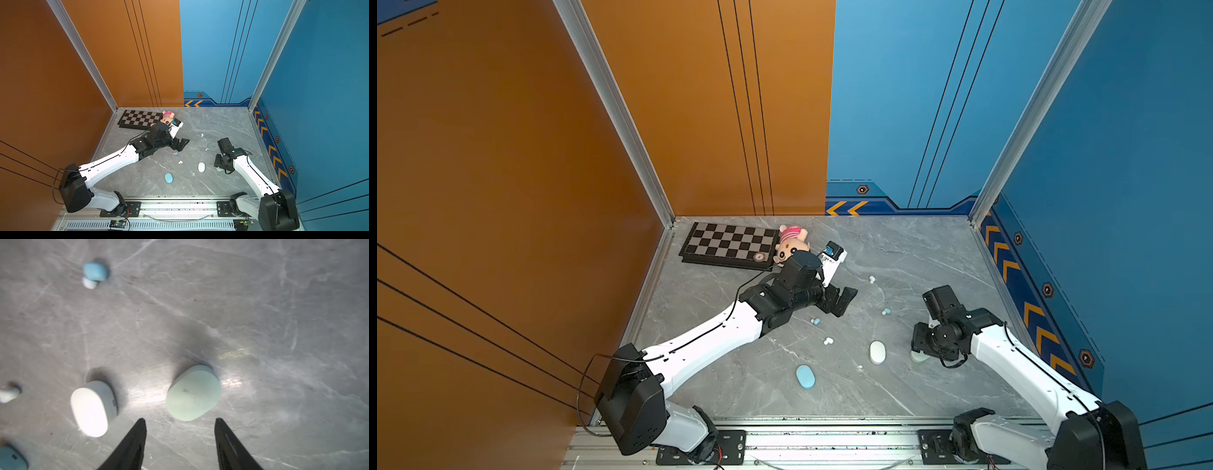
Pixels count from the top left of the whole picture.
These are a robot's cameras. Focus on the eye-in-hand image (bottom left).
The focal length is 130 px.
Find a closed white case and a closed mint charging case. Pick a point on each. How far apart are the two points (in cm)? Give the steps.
Closed white case: pixel (93, 406), depth ≈ 14.4 cm
Closed mint charging case: pixel (193, 393), depth ≈ 12.3 cm
Offset in the image plane ≈ 11.2 cm
Depth offset = 14.4 - 12.3 = 2.1 cm
Straight-line distance = sqrt(offset in the image plane^2 + depth offset^2) = sqrt(11.2^2 + 2.1^2) = 11.4 cm
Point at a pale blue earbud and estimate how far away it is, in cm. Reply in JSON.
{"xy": [95, 273], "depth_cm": 12.6}
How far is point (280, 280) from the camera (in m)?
0.120
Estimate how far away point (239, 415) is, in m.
0.151
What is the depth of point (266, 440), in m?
0.153
